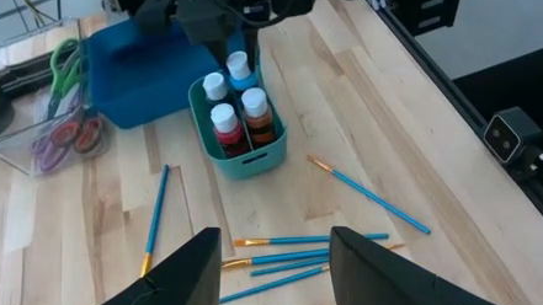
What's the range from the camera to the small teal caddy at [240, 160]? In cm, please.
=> 46.4
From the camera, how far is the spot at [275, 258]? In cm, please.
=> 43.8
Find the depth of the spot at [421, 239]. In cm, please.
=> 42.9
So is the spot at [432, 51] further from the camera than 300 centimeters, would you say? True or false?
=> false
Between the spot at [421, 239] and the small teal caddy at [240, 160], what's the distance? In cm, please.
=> 21.4
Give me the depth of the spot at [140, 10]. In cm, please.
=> 42.8
